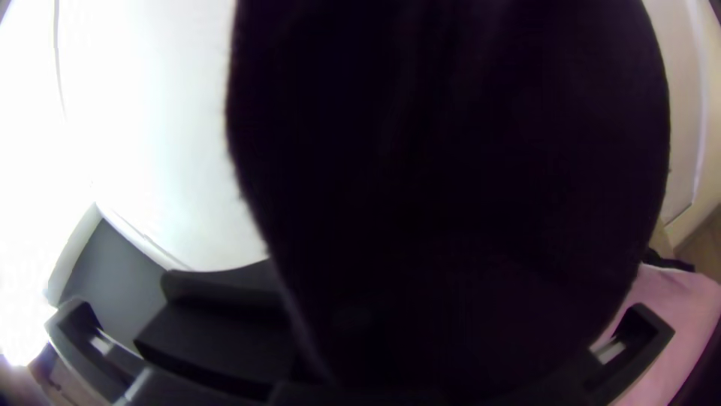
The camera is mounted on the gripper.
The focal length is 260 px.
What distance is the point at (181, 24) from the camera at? 26.4 centimetres.
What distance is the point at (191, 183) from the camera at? 53.7 centimetres.
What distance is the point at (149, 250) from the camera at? 115.1 centimetres.
